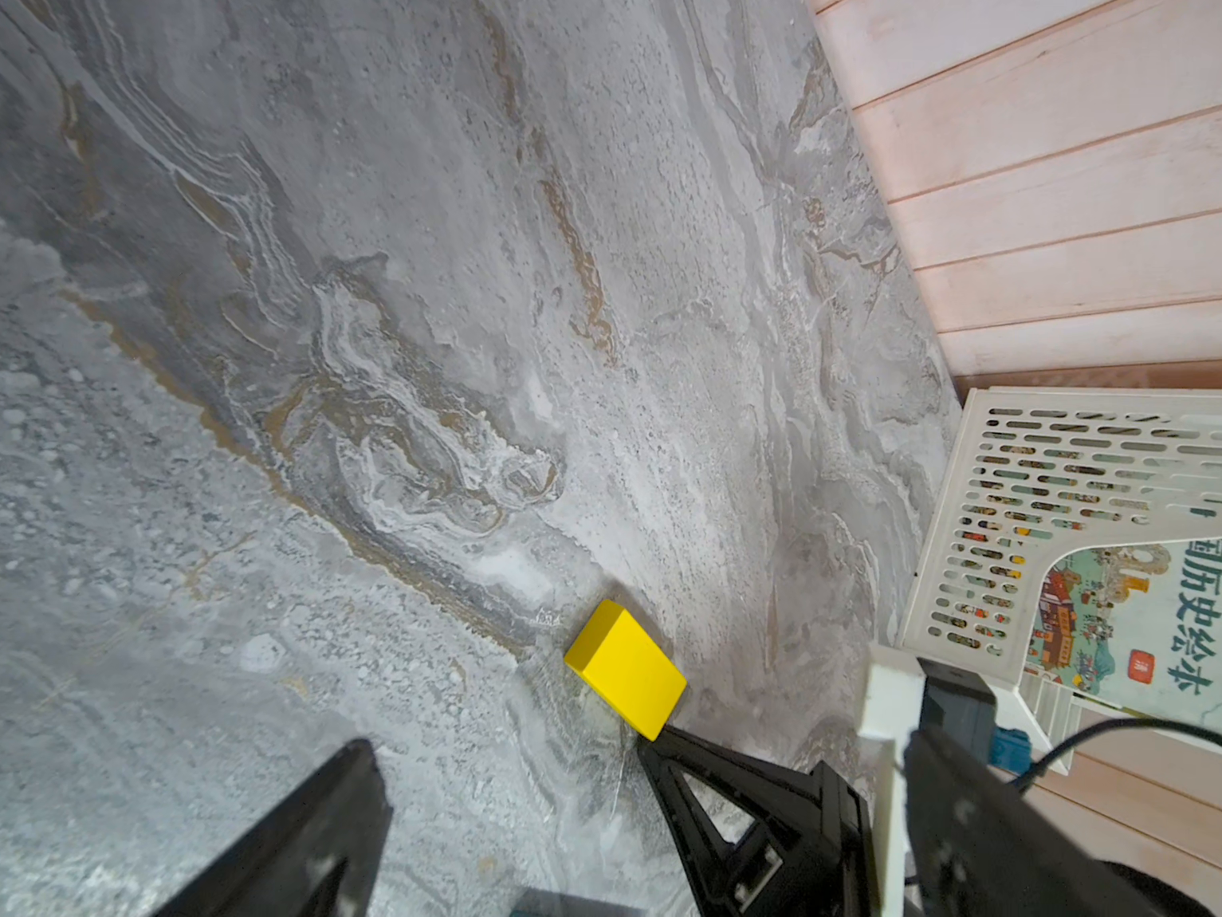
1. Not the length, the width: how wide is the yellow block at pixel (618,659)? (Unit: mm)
30 mm
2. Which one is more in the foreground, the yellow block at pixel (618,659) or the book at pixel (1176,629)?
The yellow block
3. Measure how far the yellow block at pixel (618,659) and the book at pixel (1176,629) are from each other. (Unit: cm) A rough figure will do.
44 cm
